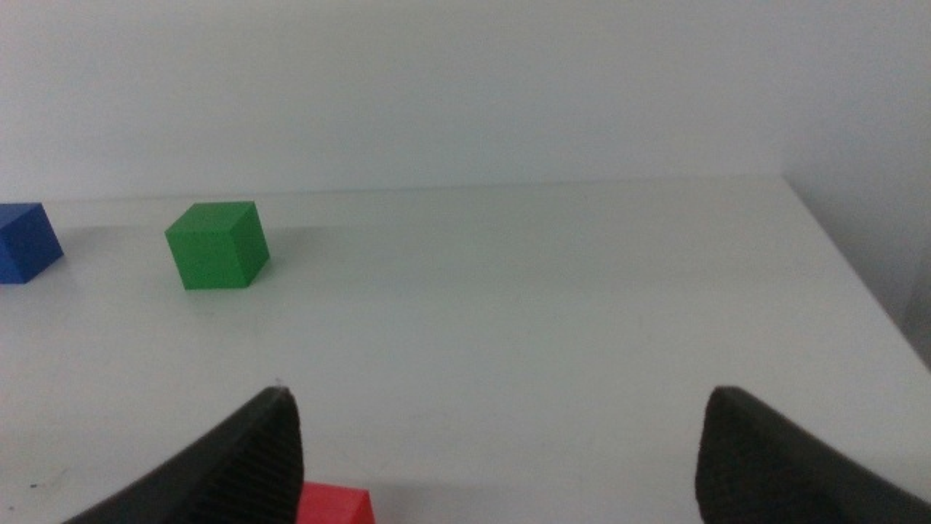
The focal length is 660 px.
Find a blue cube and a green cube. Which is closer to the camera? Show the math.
Blue cube: pixel (31, 249), depth ~ 55.1 cm
Green cube: pixel (214, 237), depth ~ 47.9 cm
Compare the depths: 47.9 < 55.1
Answer: green cube
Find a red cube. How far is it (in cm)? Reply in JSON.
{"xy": [335, 504], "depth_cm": 24.6}
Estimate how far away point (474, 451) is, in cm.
33.8
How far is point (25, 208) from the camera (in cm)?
55.7
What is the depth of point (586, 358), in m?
0.400
